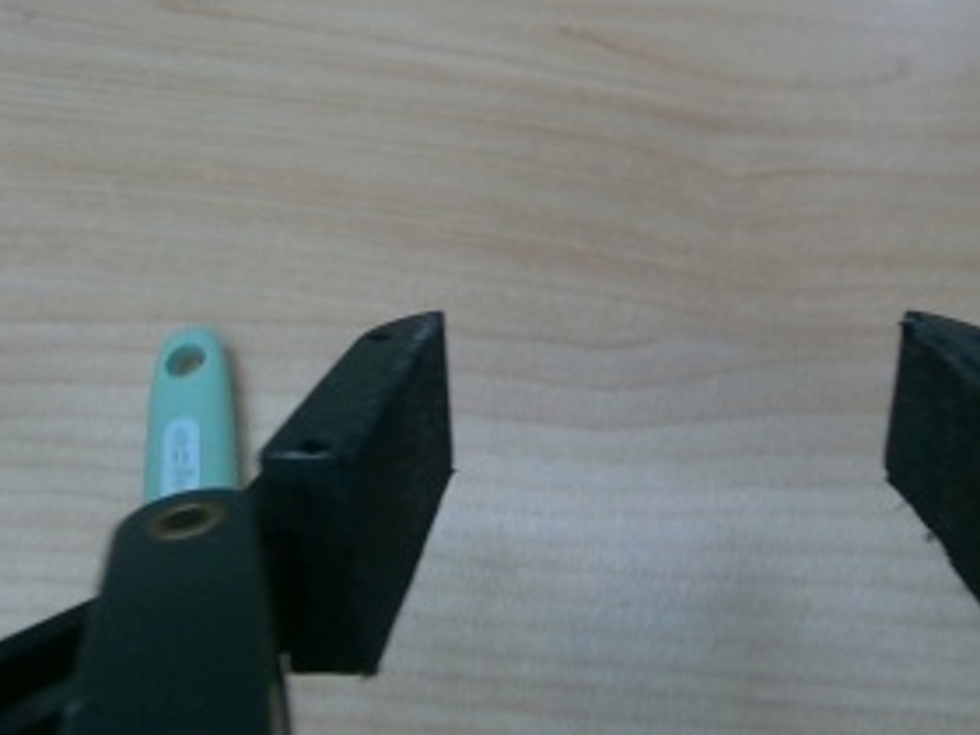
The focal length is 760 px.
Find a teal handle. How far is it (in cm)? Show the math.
Pixel: (194, 421)
Edges: (148, 413), (236, 413)
Size in pixels = 236 − 148 = 88 px
Physical size ≈ 1.7 cm
Depth = focal length × physical size ÷ size in pixels = 760 × 1.7 ÷ 88 = 14.7 cm
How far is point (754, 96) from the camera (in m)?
0.204
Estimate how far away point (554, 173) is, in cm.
19.1
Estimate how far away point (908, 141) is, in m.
0.198
